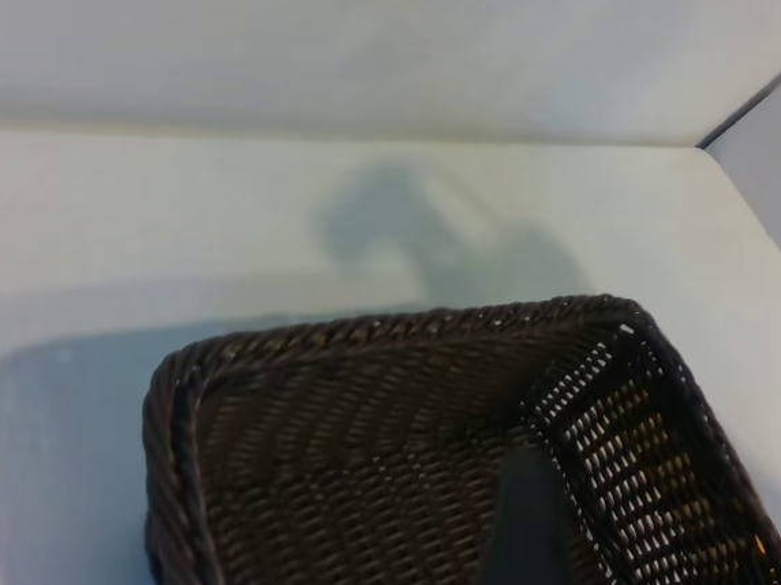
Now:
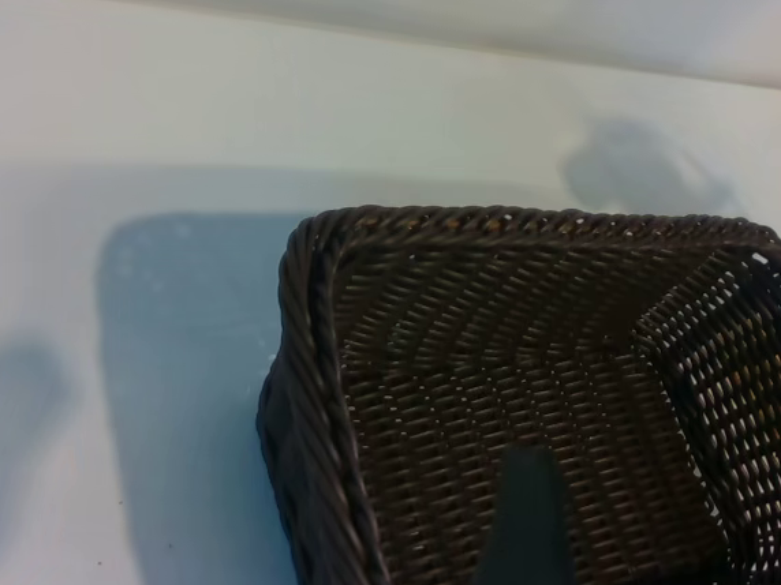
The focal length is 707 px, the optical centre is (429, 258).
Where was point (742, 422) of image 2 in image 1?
[625, 483]
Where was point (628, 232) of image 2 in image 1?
[496, 321]
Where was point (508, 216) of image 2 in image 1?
[377, 322]
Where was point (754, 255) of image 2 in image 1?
[621, 327]
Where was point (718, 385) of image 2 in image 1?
[602, 449]
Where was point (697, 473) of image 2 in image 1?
[589, 536]
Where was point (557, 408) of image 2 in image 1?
[451, 488]
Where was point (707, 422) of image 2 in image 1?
[595, 485]
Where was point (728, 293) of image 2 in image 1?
[602, 363]
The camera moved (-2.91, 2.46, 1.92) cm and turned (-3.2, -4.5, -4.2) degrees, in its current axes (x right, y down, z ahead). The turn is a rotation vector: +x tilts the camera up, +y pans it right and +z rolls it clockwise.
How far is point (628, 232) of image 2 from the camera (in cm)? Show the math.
In image 1: (496, 321)
Lens distortion: small
Corrected for the turn = (496, 321) rotated by (3.2, 4.5, 4.2) degrees = (549, 289)
Shift in x = 549 - 628 = -79 px
Pixels from centre = 549 - 429 = 120 px
Depth = (focal length * move right - pixels from centre * move ahead) / shift = (707 * (-2.91) - 120 * 1.92) / (-79) = (-2057.37 - 230.4) / (-79) = -2287.77 / (-79) = 29.0 cm
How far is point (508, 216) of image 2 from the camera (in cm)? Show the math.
In image 1: (377, 322)
Lens distortion: small
Corrected for the turn = (377, 322) rotated by (3.2, 4.5, 4.2) degrees = (430, 280)
Shift in x = 430 - 508 = -78 px
Pixels from centre = 430 - 429 = 1 px
Depth = (focal length * move right - pixels from centre * move ahead) / shift = (707 * (-2.91) - 1 * 1.92) / (-78) = (-2057.37 - 1.92) / (-78) = -2059.29 / (-78) = 26.4 cm
